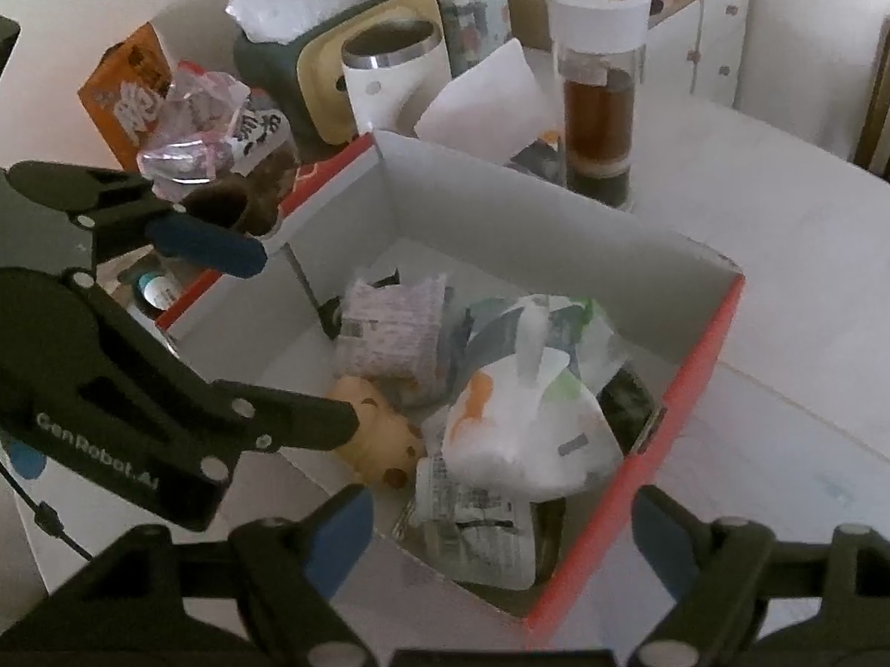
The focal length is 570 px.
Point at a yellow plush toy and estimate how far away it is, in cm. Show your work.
Position in the image: (385, 449)
Edge pixels: (346, 461), (395, 411)
Apparent span = √((395 - 346)² + (461 - 411)²) = 70 px
Real span ≈ 4.0 cm
Distance from the camera = focal length × real span / apparent span = 570 × 4.0 / 70 = 32.6 cm
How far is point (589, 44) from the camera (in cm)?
31.2
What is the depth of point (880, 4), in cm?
71.0
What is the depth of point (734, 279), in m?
0.277
